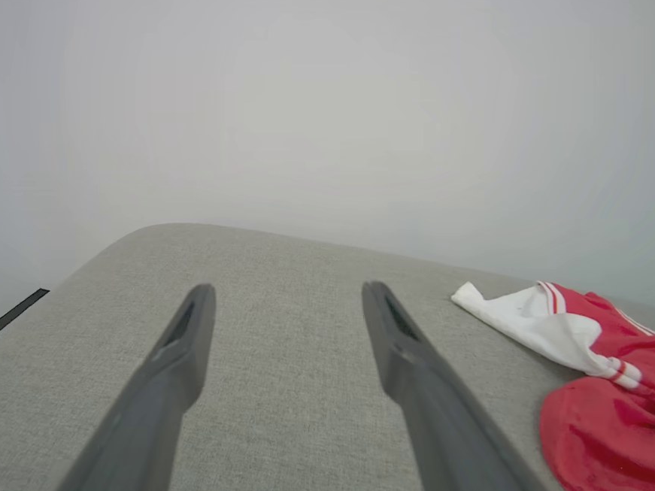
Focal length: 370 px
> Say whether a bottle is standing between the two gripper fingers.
No, there is no bottle between the gripper fingers.
> Distance of the point at (590, 225) from the lens, in cm? Answer in a sentence.
The point at (590, 225) has a depth from the camera of 62.2 cm.
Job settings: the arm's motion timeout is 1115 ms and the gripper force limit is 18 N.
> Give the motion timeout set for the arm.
The arm's motion timeout is 1115 ms.
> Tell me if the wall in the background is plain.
Yes, it's plain.
> Determine the additional camera distance of the point at (319, 156) over the point at (509, 300). Use cm. Answer in a sentence.
The difference in camera distance, the point at (319, 156) minus the point at (509, 300), is 20.0 cm.
> hey which is further back, the point at (400, 337) or the garment @ (653, 407)
Answer in a sentence.
Checking the point at (400, 337) against the garment @ (653, 407), the farther from the camera turns out to be the garment @ (653, 407).
> The point at (117, 186) farther than the point at (256, 467) by, in cm? Answer in a sentence.
With the point at (256, 467) set to zero depth, the point at (117, 186) sits at 40.7 cm.
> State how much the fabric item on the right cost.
Can't tell from the photo.
